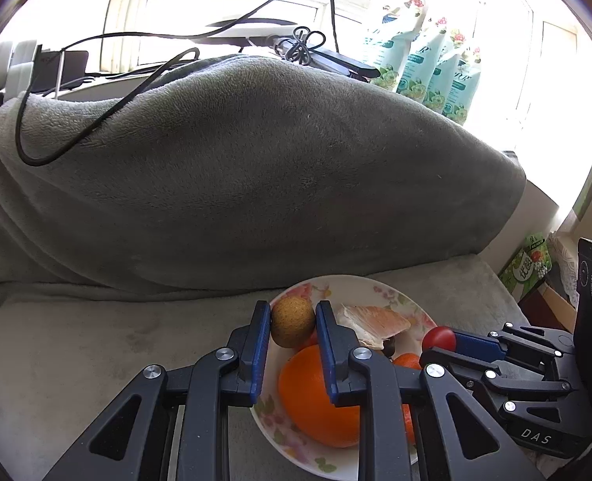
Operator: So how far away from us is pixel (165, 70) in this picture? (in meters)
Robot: Somewhere near 0.091 m.
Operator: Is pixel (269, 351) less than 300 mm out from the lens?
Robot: Yes.
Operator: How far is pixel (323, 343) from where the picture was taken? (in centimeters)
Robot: 8.8 cm from the camera.
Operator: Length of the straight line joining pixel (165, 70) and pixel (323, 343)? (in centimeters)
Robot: It's about 15.5 cm.
